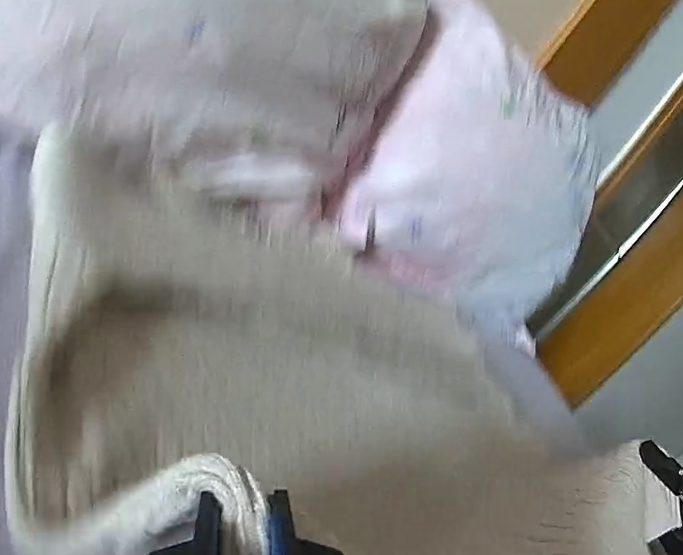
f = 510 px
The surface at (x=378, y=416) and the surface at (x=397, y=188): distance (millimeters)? 309 millimeters
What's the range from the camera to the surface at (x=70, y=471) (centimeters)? 16.0 centimeters
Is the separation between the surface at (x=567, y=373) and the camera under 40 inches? no
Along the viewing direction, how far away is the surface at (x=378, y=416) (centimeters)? 33.6 centimeters
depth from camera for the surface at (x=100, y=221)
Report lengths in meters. 0.300 meters
